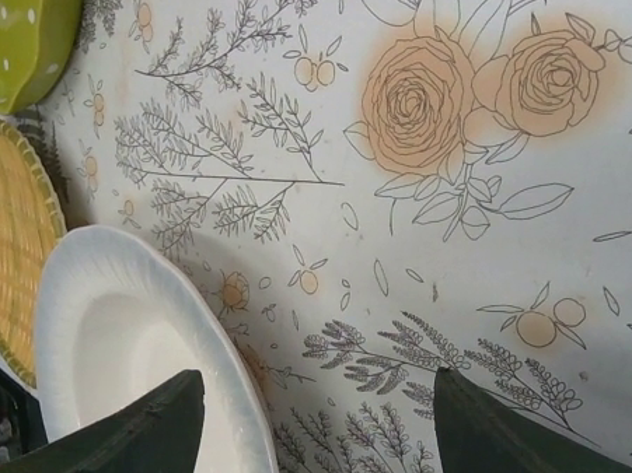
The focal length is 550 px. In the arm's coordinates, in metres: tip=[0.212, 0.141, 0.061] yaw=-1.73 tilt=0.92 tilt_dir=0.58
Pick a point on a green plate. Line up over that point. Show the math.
Green plate: at (9, 21)
Spot straight below the gripper: (420, 341)
Error right in the picture ≈ -0.280 m
Error up in the picture ≈ 0.144 m
Picture right, in the arm's axes = (cos(yaw), sin(yaw)) = (cos(-1.73), sin(-1.73)) = (-0.159, -0.987)
Picture up, in the arm's axes = (-sin(yaw), cos(yaw)) = (0.987, -0.159)
Move = error right × picture right + error up × picture up = -0.280 × (-0.159, -0.987) + 0.144 × (0.987, -0.159) = (0.187, 0.253) m
Target = tip + move = (0.212, 0.141) + (0.187, 0.253) = (0.399, 0.394) m
Distance to move = √(0.187² + 0.253²) = 0.315 m
Lined up before the move (within 0.02 m)? 0.315 ≥ 0.02, so no
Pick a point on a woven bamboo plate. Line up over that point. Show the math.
Woven bamboo plate: at (11, 220)
Spot straight below the gripper: (420, 341)
Error right in the picture ≈ -0.322 m
Error up in the picture ≈ 0.025 m
Picture right, in the arm's axes = (cos(yaw), sin(yaw)) = (cos(-1.73), sin(-1.73)) = (-0.159, -0.987)
Picture up, in the arm's axes = (-sin(yaw), cos(yaw)) = (0.987, -0.159)
Move = error right × picture right + error up × picture up = -0.322 × (-0.159, -0.987) + 0.025 × (0.987, -0.159) = (0.076, 0.314) m
Target = tip + move = (0.212, 0.141) + (0.076, 0.314) = (0.288, 0.455) m
Distance to move = √(0.076² + 0.314²) = 0.323 m
Lined up before the move (within 0.02 m)? 0.323 ≥ 0.02, so no
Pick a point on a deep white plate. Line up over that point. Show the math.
Deep white plate: at (124, 322)
Spot straight below the gripper: (420, 341)
Error right in the picture ≈ -0.158 m
Error up in the picture ≈ -0.017 m (measured in the arm's xy plane; from this camera angle, the point appears above the landing spot)
Picture right, in the arm's axes = (cos(yaw), sin(yaw)) = (cos(-1.73), sin(-1.73)) = (-0.159, -0.987)
Picture up, in the arm's axes = (-sin(yaw), cos(yaw)) = (0.987, -0.159)
Move = error right × picture right + error up × picture up = -0.158 × (-0.159, -0.987) + (-0.017) × (0.987, -0.159) = (0.008, 0.159) m
Target = tip + move = (0.212, 0.141) + (0.008, 0.159) = (0.220, 0.300) m
Distance to move = √(0.008² + 0.159²) = 0.159 m
Lined up before the move (within 0.02 m)? 0.159 ≥ 0.02, so no
